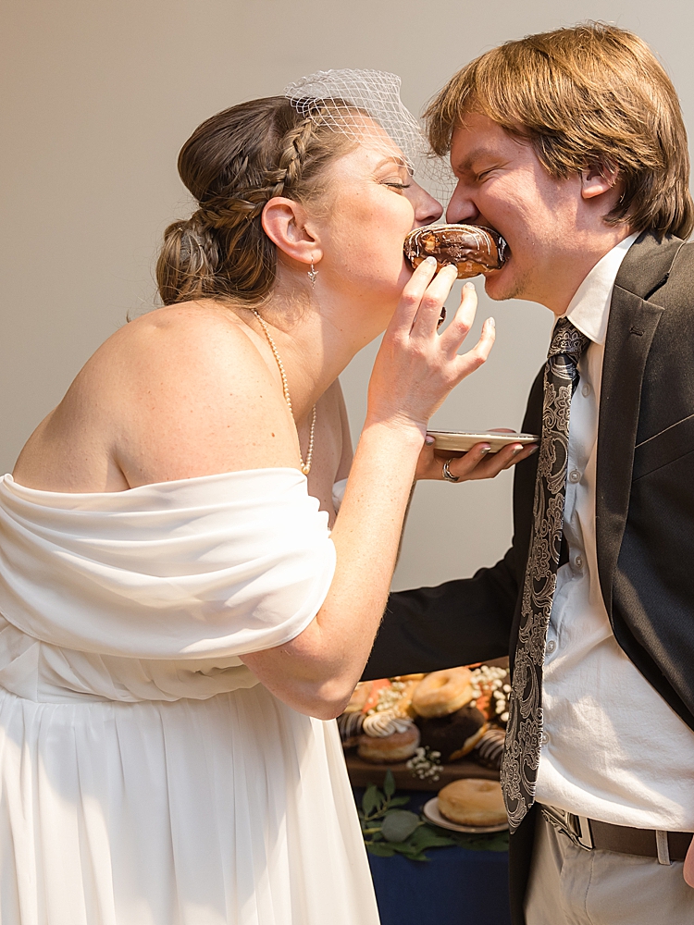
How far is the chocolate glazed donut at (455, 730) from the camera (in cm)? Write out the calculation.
Opposite edges: (420, 742), (486, 725)
Physical size ~ 17.5 cm
Apparent size = sqrt((486 - 420)**2 + (742 - 725)**2) = 68 px
Focal length ~ 960 px
Distance = focal length * physical size / apparent size = 960 * 17.5 / 68 = 247.1 cm
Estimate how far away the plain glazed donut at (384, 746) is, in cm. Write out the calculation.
Opposite edges: (356, 752), (419, 740)
Physical size ~ 16.5 cm
Apparent size = sqrt((419 - 356)**2 + (752 - 740)**2) = 64 px
Distance = focal length * physical size / apparent size = 960 * 16.5 / 64 = 247.5 cm
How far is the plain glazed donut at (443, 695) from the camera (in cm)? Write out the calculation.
Opposite edges: (411, 700), (472, 688)
Physical size ~ 16.2 cm
Apparent size = sqrt((472 - 411)**2 + (700 - 688)**2) = 62 px
Distance = focal length * physical size / apparent size = 960 * 16.2 / 62 = 250.8 cm
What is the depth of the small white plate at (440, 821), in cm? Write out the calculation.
Opposite edges: (424, 804), (505, 830)
Physical size ~ 20.9 cm
Apparent size = sqrt((505 - 424)**2 + (830 - 804)**2) = 85 px
Distance = focal length * physical size / apparent size = 960 * 20.9 / 85 = 236.0 cm
